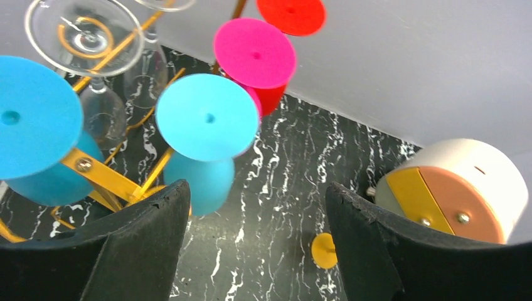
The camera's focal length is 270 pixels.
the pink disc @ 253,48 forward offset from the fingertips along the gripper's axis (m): 0.14
